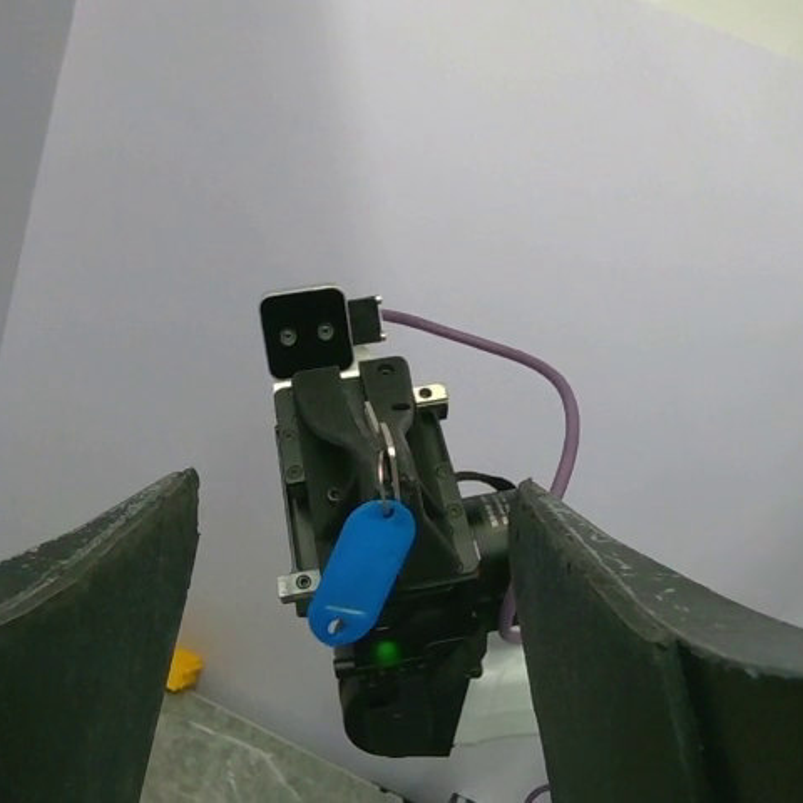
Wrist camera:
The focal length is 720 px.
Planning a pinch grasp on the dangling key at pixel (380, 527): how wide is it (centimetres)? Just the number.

2

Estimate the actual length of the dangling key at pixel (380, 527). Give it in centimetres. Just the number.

5

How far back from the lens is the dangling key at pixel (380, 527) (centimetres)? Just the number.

21

